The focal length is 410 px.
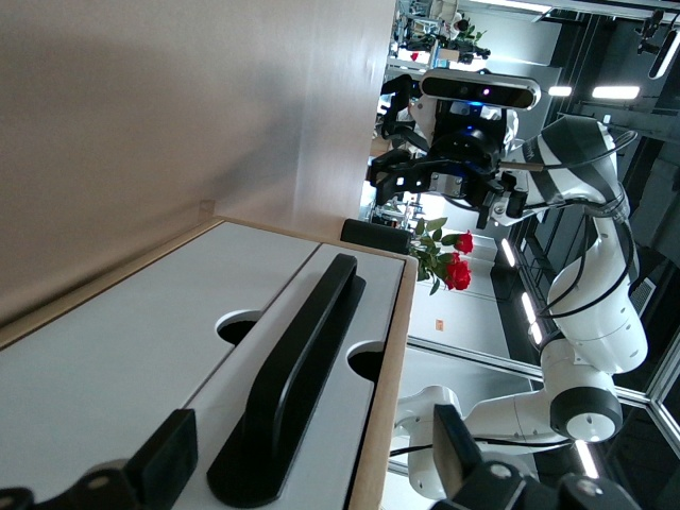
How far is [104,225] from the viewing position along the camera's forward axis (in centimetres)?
26.9

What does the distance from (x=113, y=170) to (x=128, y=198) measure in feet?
0.08

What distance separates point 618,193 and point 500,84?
0.797ft

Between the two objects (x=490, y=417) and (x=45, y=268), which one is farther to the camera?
(x=490, y=417)

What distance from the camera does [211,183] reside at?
1.295 feet

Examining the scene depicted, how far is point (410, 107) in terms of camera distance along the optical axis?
487 mm

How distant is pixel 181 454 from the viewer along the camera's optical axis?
0.14 meters

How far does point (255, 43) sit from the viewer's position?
417 mm

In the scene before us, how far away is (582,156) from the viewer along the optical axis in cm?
49.3

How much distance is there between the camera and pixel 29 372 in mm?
197

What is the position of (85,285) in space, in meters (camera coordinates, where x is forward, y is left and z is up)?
(0.265, 0.167, -0.017)

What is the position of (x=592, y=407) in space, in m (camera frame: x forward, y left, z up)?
(0.582, -0.355, -0.211)

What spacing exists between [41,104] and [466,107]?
0.39m

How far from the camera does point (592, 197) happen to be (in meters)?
0.52

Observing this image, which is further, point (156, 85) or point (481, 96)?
point (481, 96)

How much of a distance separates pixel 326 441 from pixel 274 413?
0.03 metres

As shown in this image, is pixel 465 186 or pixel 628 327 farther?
pixel 628 327
